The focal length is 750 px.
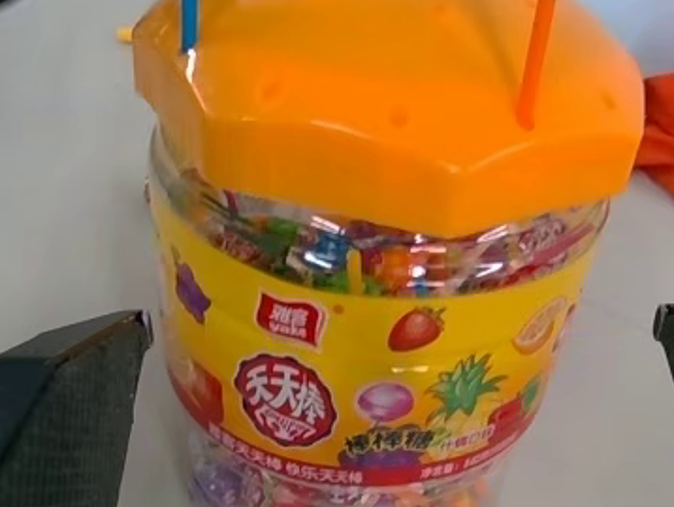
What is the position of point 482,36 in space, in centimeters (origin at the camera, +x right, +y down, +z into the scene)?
(3.3, -5.0, 17.2)

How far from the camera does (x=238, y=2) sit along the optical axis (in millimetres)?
182

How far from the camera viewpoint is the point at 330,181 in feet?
0.539

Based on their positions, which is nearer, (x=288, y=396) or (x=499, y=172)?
(x=499, y=172)

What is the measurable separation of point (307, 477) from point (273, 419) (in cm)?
2.4

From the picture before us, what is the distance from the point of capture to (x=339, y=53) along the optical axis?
0.546 feet

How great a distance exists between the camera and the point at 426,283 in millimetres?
180

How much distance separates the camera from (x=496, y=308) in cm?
18.9

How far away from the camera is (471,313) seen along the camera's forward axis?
0.613 feet

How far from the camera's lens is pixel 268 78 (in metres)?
0.165

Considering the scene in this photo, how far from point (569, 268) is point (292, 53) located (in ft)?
0.307

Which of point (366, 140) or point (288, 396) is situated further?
point (288, 396)

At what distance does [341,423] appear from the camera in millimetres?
209

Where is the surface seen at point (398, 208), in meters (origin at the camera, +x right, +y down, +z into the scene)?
(0.013, -0.010, 0.163)

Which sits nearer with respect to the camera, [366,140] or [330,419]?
[366,140]

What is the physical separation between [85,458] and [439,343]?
125 mm

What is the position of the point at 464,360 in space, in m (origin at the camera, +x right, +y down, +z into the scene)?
(0.034, 0.029, 0.199)

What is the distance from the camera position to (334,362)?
19.5 centimetres

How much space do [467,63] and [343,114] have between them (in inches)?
1.24

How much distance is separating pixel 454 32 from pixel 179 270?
10.0 cm

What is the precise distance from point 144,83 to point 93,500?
0.488 ft
